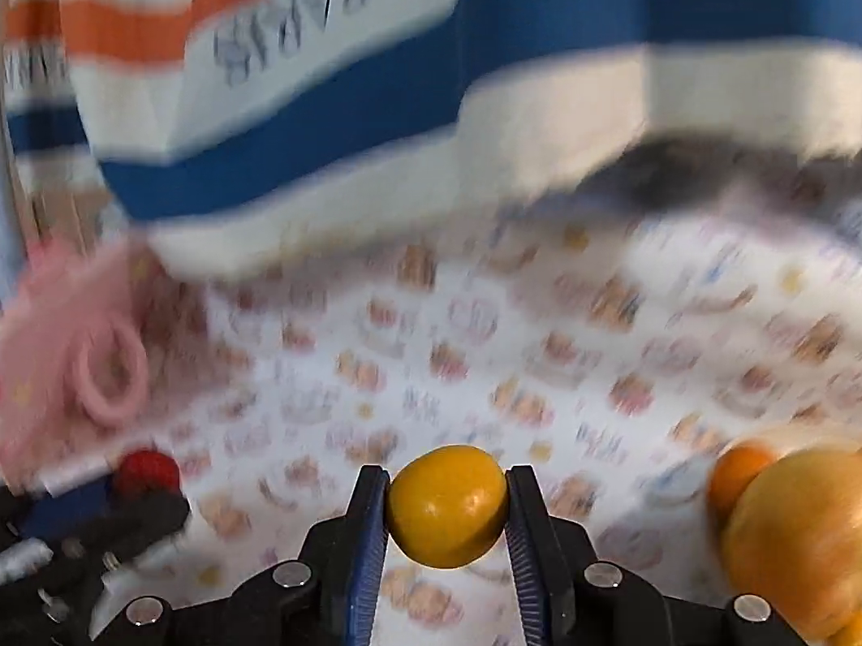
The real-world width of the yellow fruit at x=448, y=497 is close to 2.7 cm.
From where the picture was taken, the yellow fruit at x=448, y=497 is about 10.8 cm away.
Looking at the brown fruit at x=809, y=534 and the orange at x=741, y=461, what sits nearer the lens is the brown fruit.
